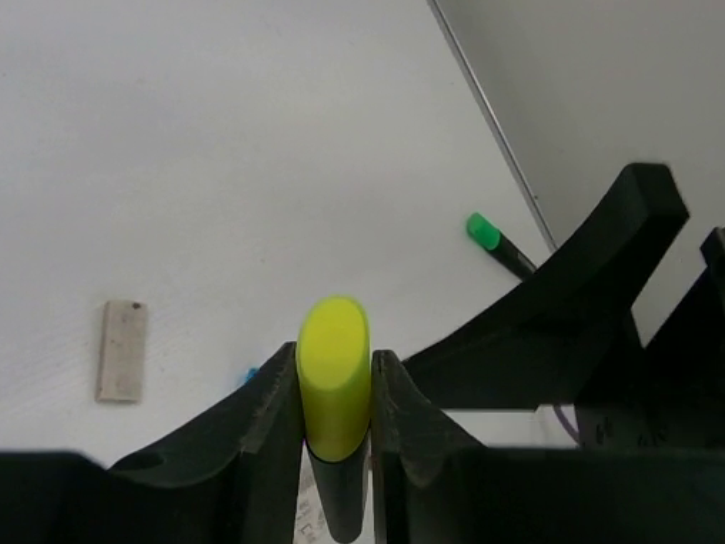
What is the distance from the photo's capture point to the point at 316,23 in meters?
0.508

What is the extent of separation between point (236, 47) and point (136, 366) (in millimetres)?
264

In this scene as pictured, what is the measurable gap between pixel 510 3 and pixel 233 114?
1.576ft

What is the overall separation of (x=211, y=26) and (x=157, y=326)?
24.0cm

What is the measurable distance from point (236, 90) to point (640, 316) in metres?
0.602

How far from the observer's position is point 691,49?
0.621 m

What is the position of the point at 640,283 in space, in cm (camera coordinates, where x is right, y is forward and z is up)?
(7.6, 15.2, -0.3)

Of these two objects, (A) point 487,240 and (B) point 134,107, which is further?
(A) point 487,240

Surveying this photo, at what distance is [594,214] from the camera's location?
156 mm

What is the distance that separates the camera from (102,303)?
299 mm

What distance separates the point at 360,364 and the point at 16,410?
0.220 m

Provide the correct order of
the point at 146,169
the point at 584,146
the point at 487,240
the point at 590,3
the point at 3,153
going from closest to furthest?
the point at 3,153, the point at 146,169, the point at 487,240, the point at 590,3, the point at 584,146

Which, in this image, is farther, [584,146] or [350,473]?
[584,146]

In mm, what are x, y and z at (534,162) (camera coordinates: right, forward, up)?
(234, 766, 149)

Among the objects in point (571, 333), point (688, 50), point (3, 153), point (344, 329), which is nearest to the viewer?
point (344, 329)

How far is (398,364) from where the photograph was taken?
12.5cm

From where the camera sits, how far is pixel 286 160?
0.425 metres

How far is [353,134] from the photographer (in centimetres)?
48.9

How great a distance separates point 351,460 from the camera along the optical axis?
130mm

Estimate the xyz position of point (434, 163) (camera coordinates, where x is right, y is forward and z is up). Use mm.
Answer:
(71, 559, 107)

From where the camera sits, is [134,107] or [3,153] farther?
[134,107]

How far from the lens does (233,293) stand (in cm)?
35.6

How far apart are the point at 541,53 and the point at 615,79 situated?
0.099m
